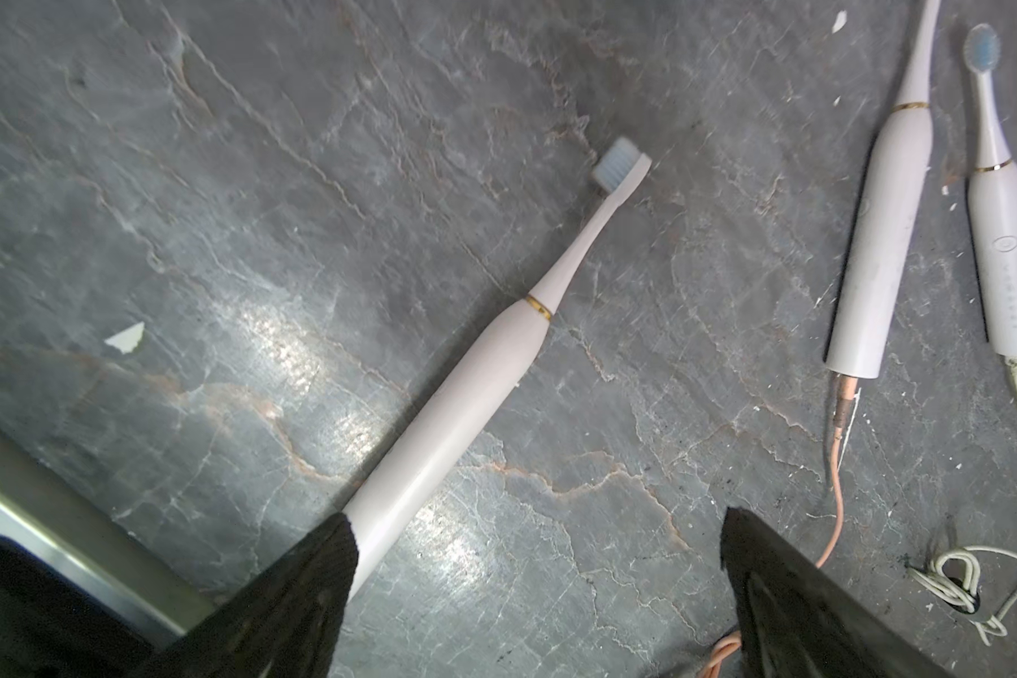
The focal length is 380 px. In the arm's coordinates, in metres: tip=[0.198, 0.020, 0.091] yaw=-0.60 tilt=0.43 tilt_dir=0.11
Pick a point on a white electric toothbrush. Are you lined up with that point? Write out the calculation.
White electric toothbrush: pixel (427, 450)
Going straight down, the gripper lands at: (491, 428)
Offset right in the image ≈ -0.025 m
Offset up in the image ≈ -0.004 m
Image right, in the arm's axes = (cos(yaw), sin(yaw)) = (cos(-0.60), sin(-0.60)) = (0.825, -0.565)
Image up, in the arm's axes = (-sin(yaw), cos(yaw)) = (0.565, 0.825)
Move = offset right × image right + offset up × image up = -0.025 × (0.825, -0.565) + (-0.004) × (0.565, 0.825) = (-0.023, 0.011) m
Goal = tip + move = (0.198, 0.020) + (-0.023, 0.011) = (0.175, 0.031) m
Length of the move = √((-0.023)² + 0.011²) = 0.025 m
Lined up (within 0.02 m)? 0.025 ≥ 0.02, so no
